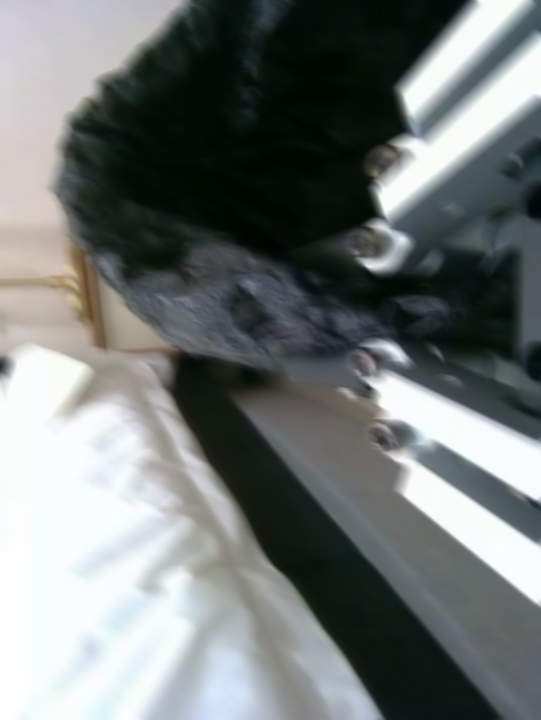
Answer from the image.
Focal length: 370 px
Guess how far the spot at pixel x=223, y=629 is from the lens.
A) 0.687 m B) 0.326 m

B

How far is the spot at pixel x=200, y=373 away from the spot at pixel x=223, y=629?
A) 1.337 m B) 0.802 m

B

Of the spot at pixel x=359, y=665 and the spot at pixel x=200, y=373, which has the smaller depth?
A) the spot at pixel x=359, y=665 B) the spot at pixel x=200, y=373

A

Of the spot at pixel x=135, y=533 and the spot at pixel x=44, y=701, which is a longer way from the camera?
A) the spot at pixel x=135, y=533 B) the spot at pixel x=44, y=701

A

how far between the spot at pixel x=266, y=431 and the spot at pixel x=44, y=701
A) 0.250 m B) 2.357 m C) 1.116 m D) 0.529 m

D

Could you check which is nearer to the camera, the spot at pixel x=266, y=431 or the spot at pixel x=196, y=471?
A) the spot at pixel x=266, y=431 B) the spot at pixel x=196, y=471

B

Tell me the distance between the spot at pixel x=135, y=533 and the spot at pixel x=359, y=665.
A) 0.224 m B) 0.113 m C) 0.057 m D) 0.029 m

A

